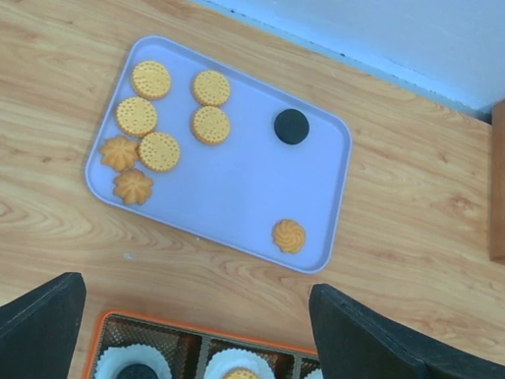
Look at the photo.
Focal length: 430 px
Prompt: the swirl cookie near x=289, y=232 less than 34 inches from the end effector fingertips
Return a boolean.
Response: true

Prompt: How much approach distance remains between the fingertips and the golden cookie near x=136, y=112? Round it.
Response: approximately 13 inches

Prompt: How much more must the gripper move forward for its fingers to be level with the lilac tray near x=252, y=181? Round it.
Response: approximately 12 inches

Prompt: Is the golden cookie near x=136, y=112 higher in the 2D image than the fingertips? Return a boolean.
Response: true

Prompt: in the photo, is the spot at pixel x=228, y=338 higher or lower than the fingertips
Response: lower

